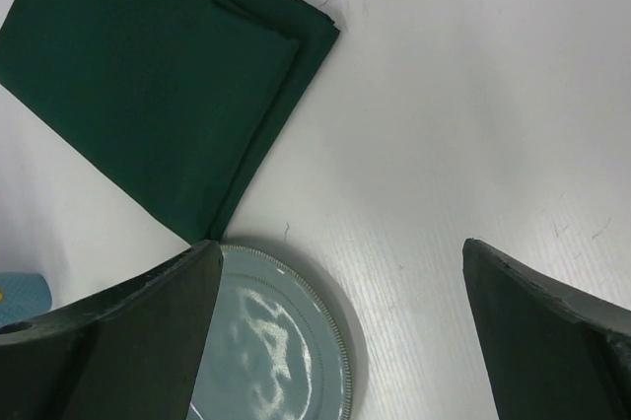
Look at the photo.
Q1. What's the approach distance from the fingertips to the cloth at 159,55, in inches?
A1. approximately 11 in

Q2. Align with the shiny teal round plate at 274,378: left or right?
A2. left

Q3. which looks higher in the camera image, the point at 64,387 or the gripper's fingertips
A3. the gripper's fingertips

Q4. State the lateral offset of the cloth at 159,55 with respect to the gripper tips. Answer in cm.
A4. 17 cm to the left

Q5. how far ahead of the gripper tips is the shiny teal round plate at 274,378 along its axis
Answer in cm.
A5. approximately 3 cm

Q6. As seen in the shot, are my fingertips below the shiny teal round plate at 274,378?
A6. no

